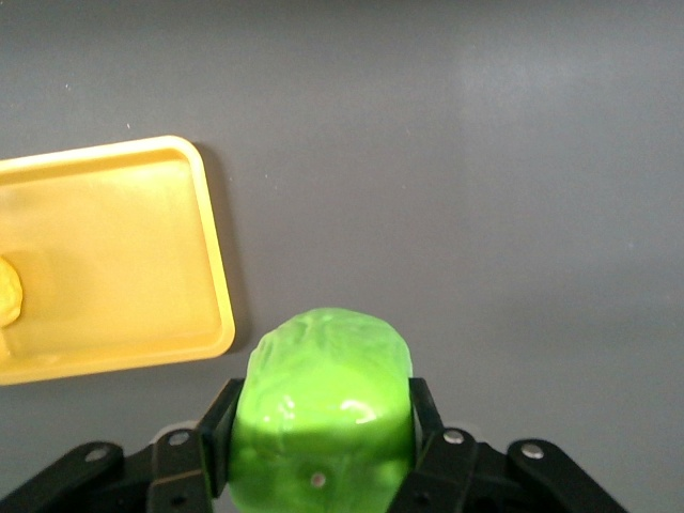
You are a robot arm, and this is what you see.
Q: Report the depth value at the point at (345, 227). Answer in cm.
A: 50.6 centimetres
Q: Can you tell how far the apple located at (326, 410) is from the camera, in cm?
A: 12.7 centimetres
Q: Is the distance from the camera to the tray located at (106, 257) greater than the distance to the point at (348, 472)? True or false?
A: true
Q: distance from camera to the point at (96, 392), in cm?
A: 53.8 centimetres
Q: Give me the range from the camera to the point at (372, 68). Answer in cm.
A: 47.7 centimetres
